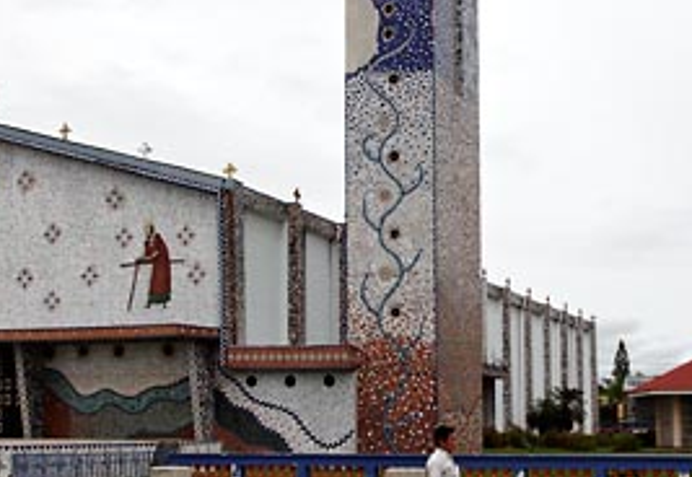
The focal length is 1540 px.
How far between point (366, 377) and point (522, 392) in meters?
24.8

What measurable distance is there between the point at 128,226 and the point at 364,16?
8744 millimetres

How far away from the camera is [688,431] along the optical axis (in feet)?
161

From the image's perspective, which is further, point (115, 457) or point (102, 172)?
point (102, 172)

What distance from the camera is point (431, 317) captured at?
32537 millimetres

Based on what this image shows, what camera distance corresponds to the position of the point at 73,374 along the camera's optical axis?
3848 centimetres

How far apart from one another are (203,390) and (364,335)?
198 inches

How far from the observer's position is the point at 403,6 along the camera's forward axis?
3278 centimetres

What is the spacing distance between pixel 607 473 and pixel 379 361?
7.31m

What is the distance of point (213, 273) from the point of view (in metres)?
36.9

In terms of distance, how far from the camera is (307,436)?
34858 mm

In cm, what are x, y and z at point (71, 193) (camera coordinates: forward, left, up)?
(3887, 679, 115)

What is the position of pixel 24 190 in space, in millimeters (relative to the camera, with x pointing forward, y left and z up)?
(39308, 8012, 1228)

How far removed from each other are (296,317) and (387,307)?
6.77m

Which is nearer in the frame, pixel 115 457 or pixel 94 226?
pixel 115 457

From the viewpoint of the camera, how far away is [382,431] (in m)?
33.3

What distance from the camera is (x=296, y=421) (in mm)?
35072

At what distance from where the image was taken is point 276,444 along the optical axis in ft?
116

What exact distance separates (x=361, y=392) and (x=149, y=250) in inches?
289

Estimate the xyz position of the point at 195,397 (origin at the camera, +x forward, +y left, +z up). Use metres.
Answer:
(36.24, 3.43, -3.64)
